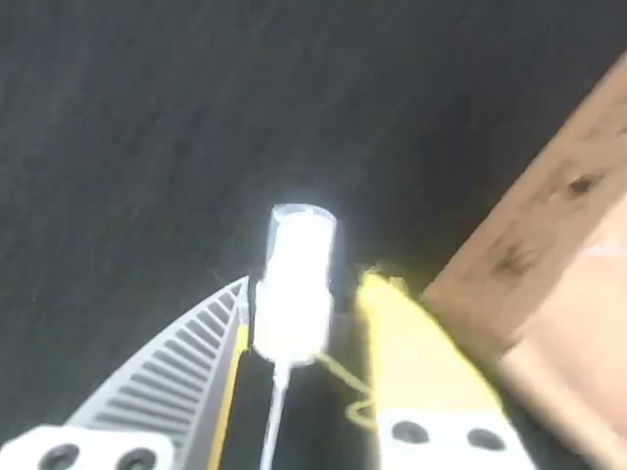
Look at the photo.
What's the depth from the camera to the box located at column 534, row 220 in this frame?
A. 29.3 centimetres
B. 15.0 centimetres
B
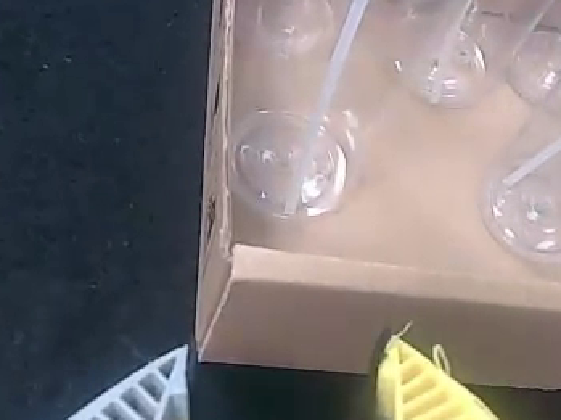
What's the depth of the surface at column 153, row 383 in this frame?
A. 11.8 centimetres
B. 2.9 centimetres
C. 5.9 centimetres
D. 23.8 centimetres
A
